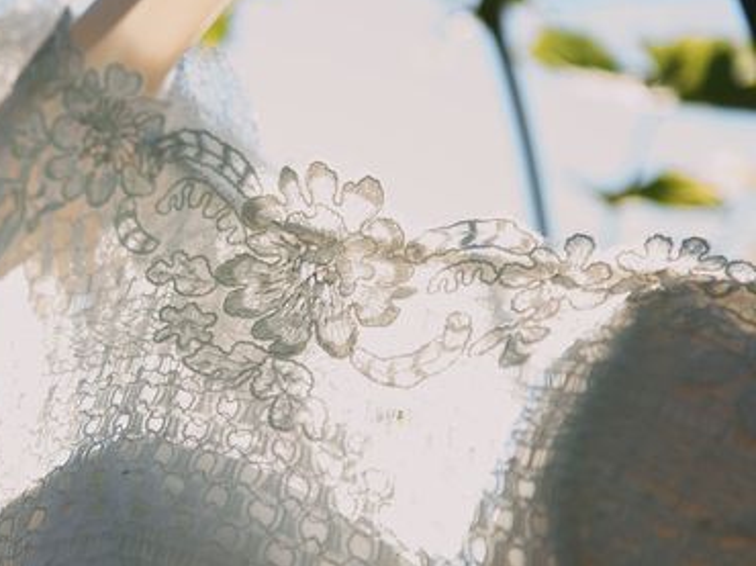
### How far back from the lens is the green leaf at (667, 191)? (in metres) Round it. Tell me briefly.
1.8m or so.

